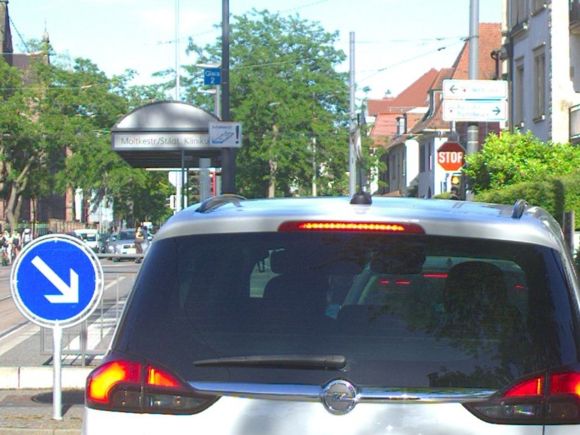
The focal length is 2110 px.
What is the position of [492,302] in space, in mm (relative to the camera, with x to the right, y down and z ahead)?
(606, 253, 6303)

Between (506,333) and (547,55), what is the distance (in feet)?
217

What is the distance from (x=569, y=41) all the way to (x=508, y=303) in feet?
203

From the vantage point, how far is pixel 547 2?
71.4m

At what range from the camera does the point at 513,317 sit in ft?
20.6

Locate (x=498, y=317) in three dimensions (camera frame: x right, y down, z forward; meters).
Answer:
(0.62, 0.30, 6.27)

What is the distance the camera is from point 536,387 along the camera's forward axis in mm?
6254

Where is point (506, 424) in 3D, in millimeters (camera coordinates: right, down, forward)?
(641, 606, 6218)

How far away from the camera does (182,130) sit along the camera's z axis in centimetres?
3150

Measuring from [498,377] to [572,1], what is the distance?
61.6m

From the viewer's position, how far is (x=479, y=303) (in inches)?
252

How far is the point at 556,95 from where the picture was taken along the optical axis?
70.2 metres

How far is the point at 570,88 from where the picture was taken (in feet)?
220

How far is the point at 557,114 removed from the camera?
68996 mm

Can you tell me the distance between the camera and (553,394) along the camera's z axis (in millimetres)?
6227
